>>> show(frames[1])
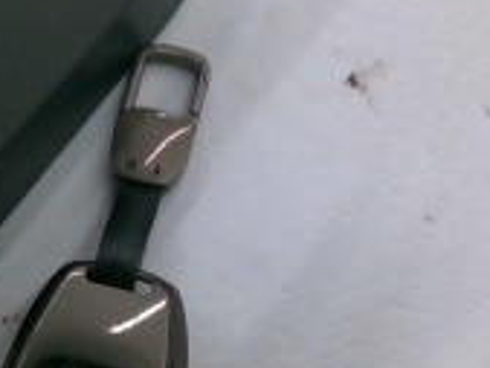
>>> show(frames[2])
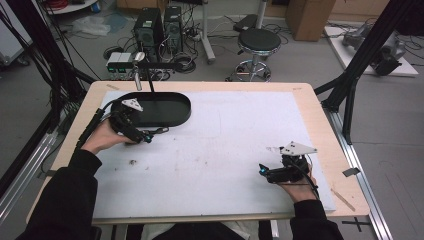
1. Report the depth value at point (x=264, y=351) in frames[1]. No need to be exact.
Somewhere near 15cm.
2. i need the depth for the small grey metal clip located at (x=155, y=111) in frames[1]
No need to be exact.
Roughly 17cm.
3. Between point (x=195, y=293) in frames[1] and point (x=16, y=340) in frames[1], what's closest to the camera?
point (x=16, y=340) in frames[1]
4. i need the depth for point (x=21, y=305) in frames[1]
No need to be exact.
15cm from the camera.
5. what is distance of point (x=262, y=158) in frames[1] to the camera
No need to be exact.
The depth is 17cm.
